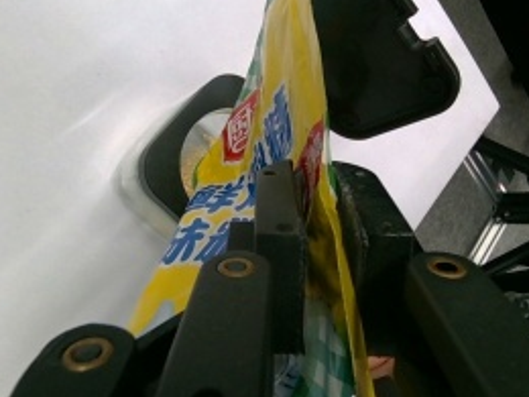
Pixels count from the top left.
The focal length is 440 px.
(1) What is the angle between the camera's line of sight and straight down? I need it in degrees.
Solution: 28
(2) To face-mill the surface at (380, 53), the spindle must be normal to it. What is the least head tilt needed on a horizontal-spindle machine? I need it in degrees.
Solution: 12
